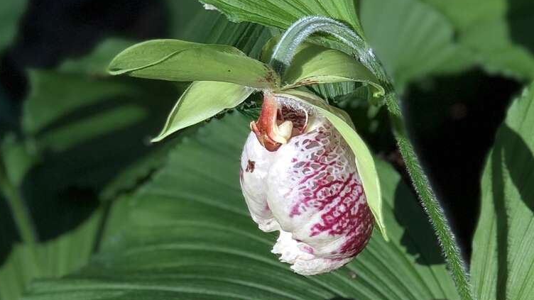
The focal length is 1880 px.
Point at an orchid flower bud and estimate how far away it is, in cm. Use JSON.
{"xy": [304, 187], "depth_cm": 46.7}
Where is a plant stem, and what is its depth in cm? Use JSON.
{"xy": [445, 249], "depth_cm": 50.7}
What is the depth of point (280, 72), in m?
0.46
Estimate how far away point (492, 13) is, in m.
0.67
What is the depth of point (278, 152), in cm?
46.7
